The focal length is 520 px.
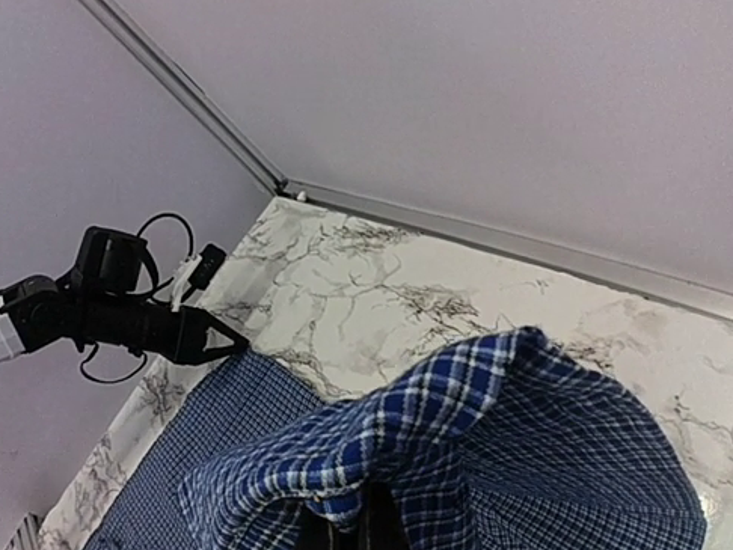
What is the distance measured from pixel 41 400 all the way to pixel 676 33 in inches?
34.17

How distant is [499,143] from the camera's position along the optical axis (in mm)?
407

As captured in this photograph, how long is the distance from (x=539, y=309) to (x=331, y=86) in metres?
0.290

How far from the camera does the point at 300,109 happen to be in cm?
57.2

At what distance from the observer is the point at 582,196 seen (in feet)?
1.291

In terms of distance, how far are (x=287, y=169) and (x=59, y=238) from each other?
1.189 ft

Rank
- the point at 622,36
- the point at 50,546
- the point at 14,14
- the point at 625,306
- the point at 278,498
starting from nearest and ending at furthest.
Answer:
1. the point at 278,498
2. the point at 622,36
3. the point at 625,306
4. the point at 14,14
5. the point at 50,546

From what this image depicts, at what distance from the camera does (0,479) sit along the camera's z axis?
65.7 cm

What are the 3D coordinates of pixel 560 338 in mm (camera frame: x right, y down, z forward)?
(167, 55, 426)

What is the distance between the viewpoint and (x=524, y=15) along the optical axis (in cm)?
27.6

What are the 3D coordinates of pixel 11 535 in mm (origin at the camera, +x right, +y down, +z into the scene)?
(-609, 469, 682)

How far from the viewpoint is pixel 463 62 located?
0.347 meters

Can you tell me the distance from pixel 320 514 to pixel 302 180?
0.740m

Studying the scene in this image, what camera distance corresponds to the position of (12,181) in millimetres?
580

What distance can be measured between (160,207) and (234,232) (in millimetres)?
138

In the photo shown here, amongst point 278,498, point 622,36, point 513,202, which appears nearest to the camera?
point 278,498

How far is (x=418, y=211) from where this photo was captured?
61.1 centimetres

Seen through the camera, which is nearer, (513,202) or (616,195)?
(616,195)

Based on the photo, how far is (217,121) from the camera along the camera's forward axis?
2.468 ft

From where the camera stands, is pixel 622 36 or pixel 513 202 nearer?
pixel 622 36

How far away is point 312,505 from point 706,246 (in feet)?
1.222

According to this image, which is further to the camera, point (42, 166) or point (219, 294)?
point (219, 294)

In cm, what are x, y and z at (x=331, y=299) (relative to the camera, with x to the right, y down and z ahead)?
(-4.1, 2.8, 60.7)
